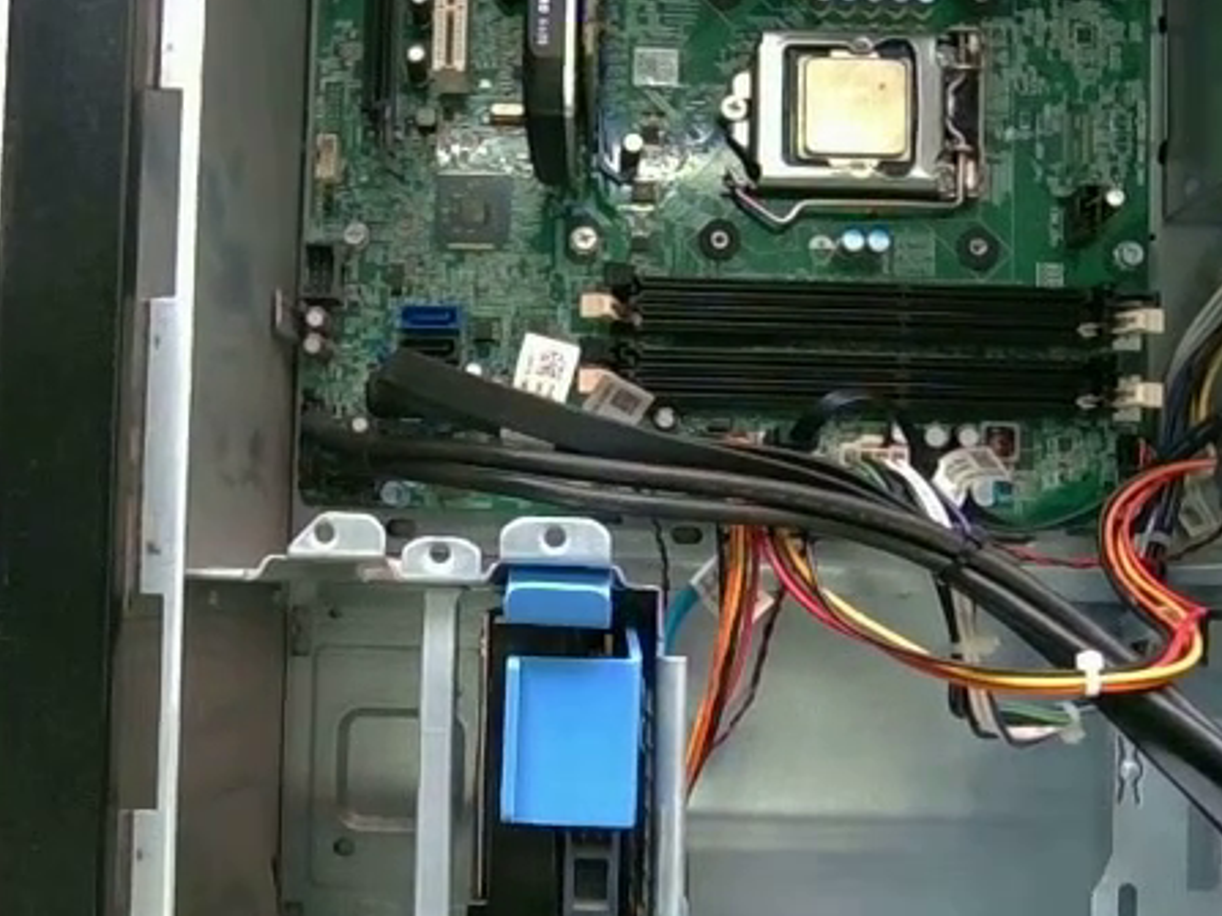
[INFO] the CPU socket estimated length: 0.073 m.
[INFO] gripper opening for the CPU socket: 0.049 m.
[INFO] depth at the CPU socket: 0.307 m.
